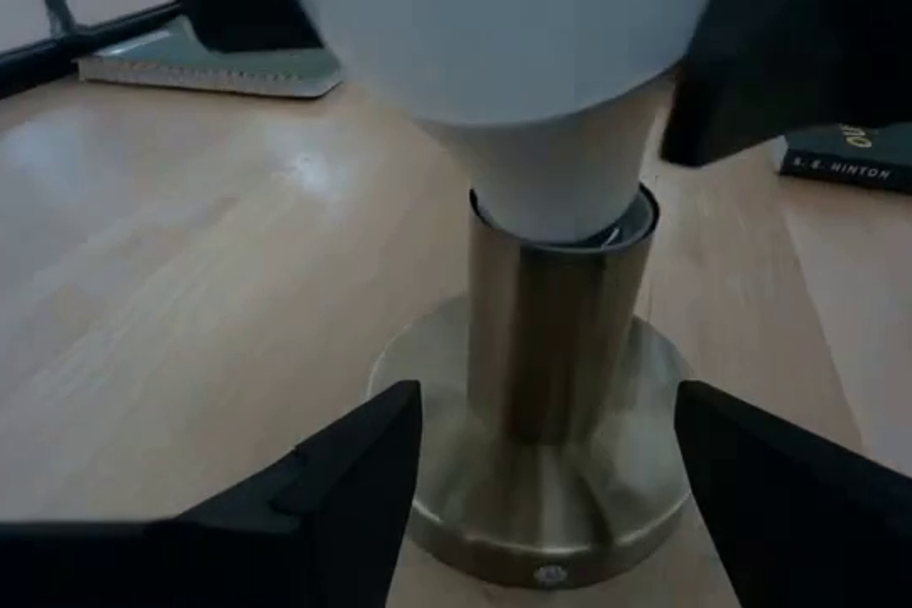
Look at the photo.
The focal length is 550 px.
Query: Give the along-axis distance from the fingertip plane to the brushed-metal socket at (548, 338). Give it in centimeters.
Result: 1.7
